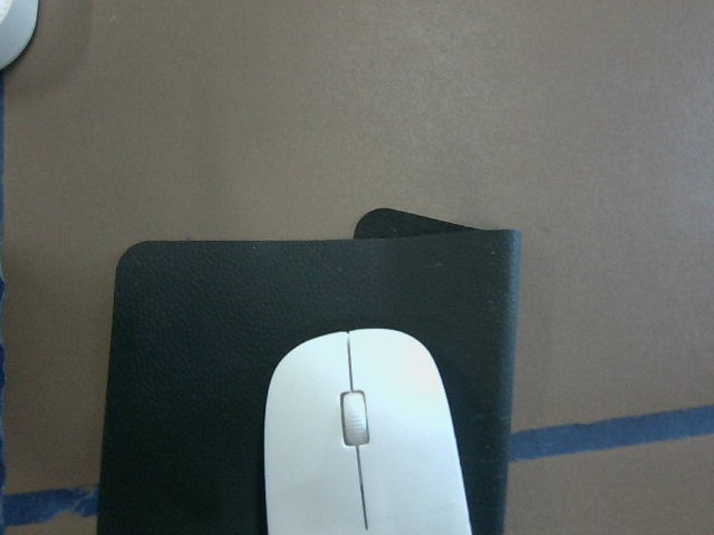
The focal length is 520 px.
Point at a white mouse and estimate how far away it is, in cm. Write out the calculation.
Location: (363, 454)
Endpoints: (264, 431), (453, 431)
Size in pixels = 453 - 264 = 189 px
True size: about 5.6 cm
Depth = focal length * true size / size in pixels = 520 * 5.6 / 189 = 15.4 cm
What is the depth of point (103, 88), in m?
0.198
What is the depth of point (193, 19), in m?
0.205
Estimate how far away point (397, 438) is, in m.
0.152
